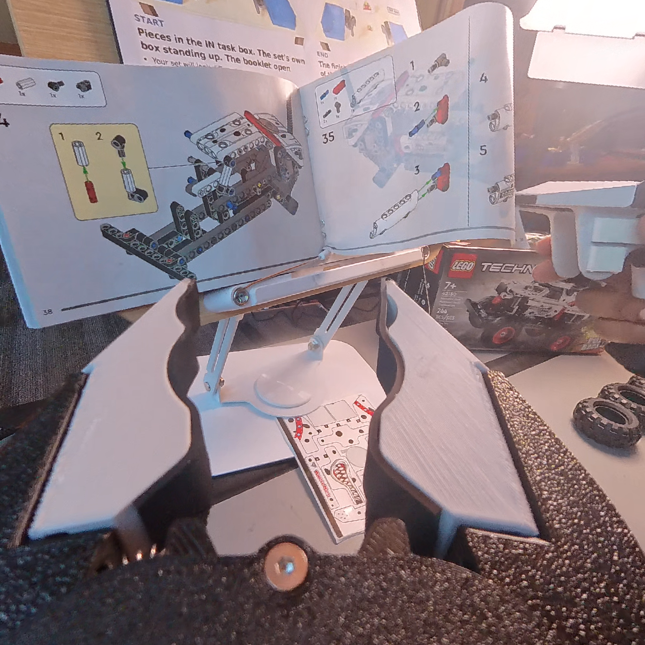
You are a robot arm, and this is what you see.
viewer distance to the instruction booklet near (145, 183)	8.1 inches
closest between the white stand near (284, 386) and the sticker sheet near (334, 460)	The sticker sheet
closer: pixel (24, 70) or pixel (282, 195)	Pixel (24, 70)
